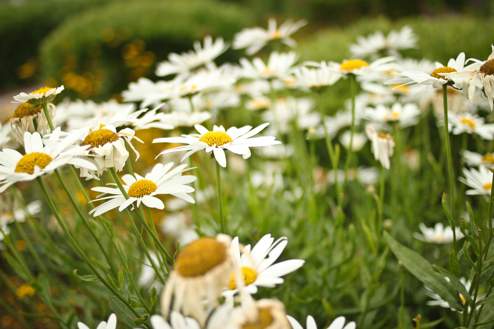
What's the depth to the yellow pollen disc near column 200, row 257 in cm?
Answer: 16.6 cm
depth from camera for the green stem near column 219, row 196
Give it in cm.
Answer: 24.7 cm
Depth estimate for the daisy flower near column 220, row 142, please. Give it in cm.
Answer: 25.0 cm
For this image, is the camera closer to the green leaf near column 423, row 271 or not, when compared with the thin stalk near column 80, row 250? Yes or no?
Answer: no
